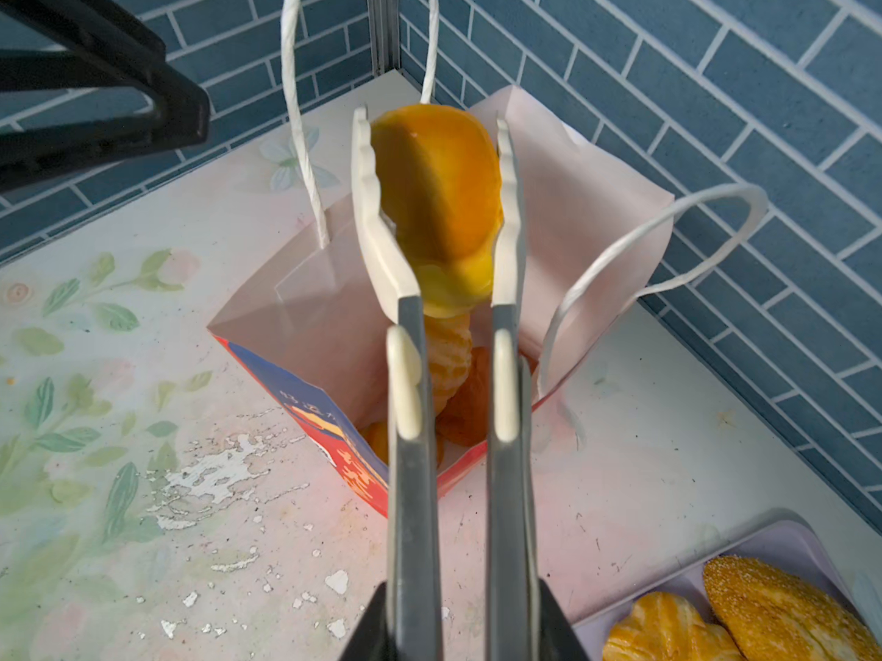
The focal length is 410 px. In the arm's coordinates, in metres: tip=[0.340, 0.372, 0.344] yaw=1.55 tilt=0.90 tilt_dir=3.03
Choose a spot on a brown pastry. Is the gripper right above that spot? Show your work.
Brown pastry: at (817, 659)
Spot straight below the gripper: (451, 602)
Offset right in the picture ≈ 0.337 m
Offset up in the picture ≈ -0.062 m
Picture right, in the arm's axes = (cos(yaw), sin(yaw)) = (cos(1.55), sin(1.55)) = (0.021, 1.000)
Picture up, in the arm's axes = (-sin(yaw), cos(yaw)) = (-1.000, 0.021)
Move = offset right × picture right + offset up × picture up = 0.337 × (0.021, 1.000) + (-0.062) × (-1.000, 0.021) = (0.069, 0.336) m
New position = tip + move = (0.340, 0.372) + (0.069, 0.336) = (0.409, 0.708) m
Length of the move = √(0.069² + 0.336²) = 0.343 m
Lined up (within 0.02 m)? 0.343 ≥ 0.02, so no
